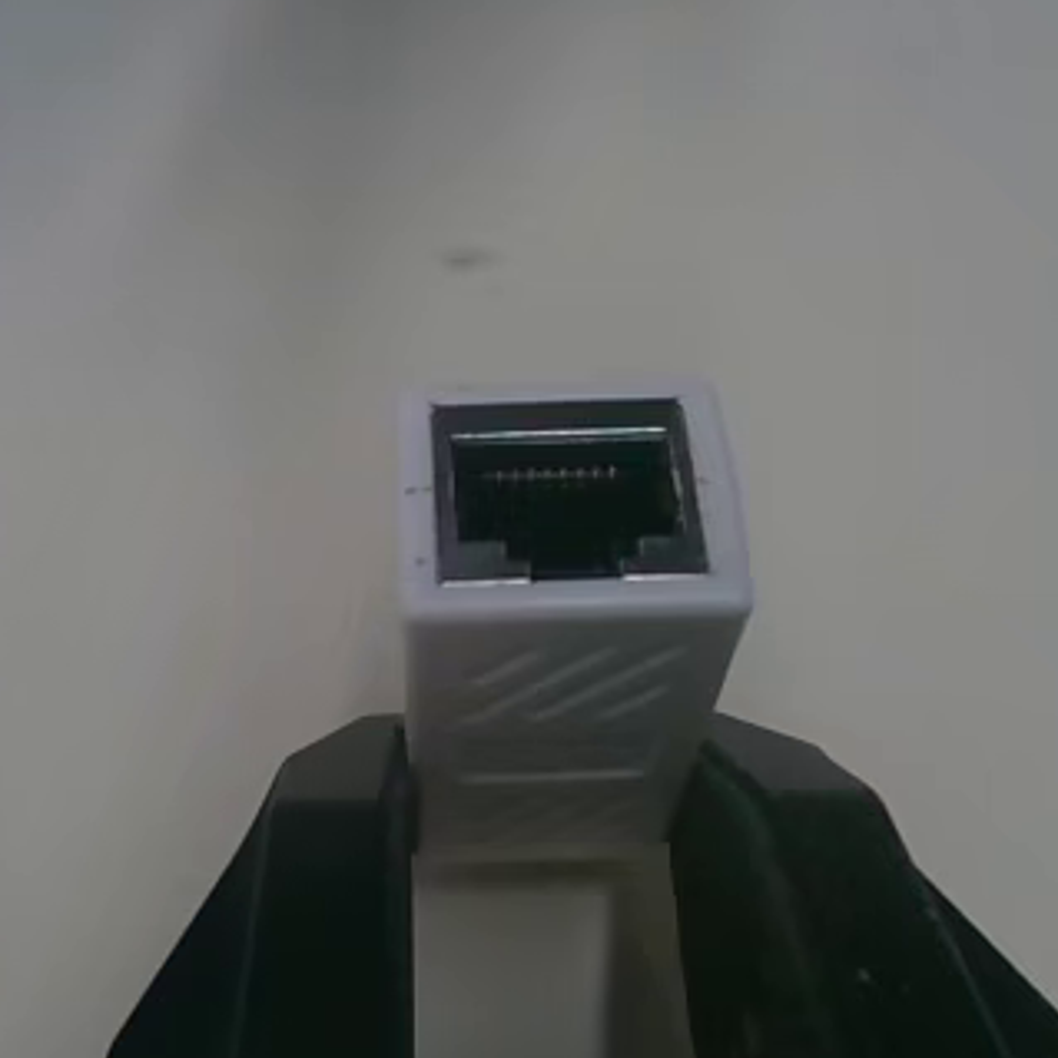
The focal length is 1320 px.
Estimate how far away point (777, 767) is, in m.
0.085
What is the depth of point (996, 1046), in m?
0.063
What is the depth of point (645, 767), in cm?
9.0
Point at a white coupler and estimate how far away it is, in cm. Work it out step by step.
Pixel: (568, 608)
Edges: (407, 628), (748, 620)
Size in the image = √((748 - 407)² + (628 - 620)²) = 341 px
True size ≈ 2.0 cm
Depth = focal length × true size / size in the image = 1320 × 2.0 / 341 = 7.7 cm
